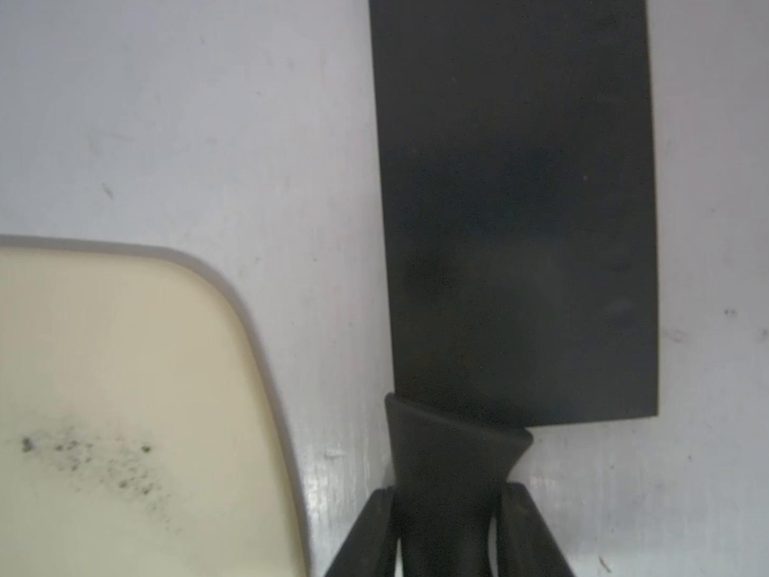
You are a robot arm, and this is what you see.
For this frame, decide whether the end effector is aligned with the cutting board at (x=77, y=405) to within 0.04 m. (Y/N)
Answer:
N
For this frame, decide whether the end effector is aligned with the knife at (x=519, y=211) to within 0.048 m. (Y/N)
Answer:
N
What's the camera depth reading for the knife, in m?
Answer:
The camera is 0.085 m from the knife.
How much does the wrist need to advance for the fingertips to be even with the cutting board, in m?
Answer:
Approximately 0.007 m.
